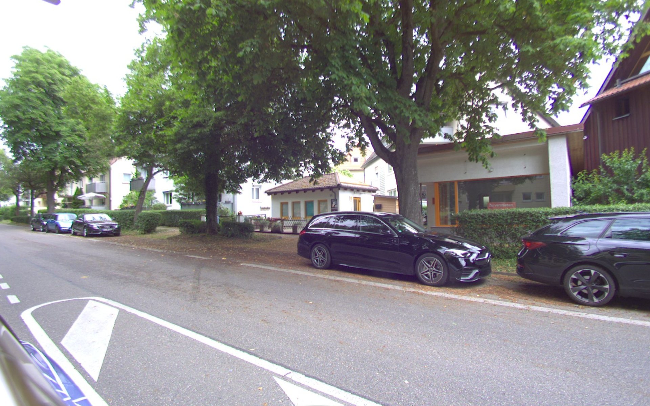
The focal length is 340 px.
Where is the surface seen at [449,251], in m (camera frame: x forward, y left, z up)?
(6.40, -2.45, -0.91)

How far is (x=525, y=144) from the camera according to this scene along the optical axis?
12411 mm

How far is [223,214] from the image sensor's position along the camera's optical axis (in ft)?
86.7

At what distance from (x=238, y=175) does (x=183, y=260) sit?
9.42m

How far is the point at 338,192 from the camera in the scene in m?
21.1

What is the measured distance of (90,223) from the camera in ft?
65.0

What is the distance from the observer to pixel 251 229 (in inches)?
607

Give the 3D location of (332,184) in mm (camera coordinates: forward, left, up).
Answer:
(21219, -775, 1069)

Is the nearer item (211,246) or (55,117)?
(211,246)

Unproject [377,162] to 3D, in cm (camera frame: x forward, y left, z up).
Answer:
(3450, -592, 394)

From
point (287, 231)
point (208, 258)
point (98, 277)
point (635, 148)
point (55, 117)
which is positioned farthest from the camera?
point (55, 117)

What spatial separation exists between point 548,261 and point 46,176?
45130mm

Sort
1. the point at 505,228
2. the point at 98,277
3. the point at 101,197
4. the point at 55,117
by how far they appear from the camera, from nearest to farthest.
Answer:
the point at 98,277 → the point at 505,228 → the point at 55,117 → the point at 101,197

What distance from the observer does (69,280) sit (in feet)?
23.7

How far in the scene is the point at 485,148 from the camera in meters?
9.30

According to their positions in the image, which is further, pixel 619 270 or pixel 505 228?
pixel 505 228

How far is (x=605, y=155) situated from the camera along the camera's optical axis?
11.6m

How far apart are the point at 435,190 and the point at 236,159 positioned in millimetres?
9581

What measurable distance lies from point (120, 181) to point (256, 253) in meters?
39.8

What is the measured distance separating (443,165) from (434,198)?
2263 mm

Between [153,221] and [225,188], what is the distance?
5891 mm

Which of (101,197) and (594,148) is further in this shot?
(101,197)

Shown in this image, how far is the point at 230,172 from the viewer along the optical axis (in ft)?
64.9
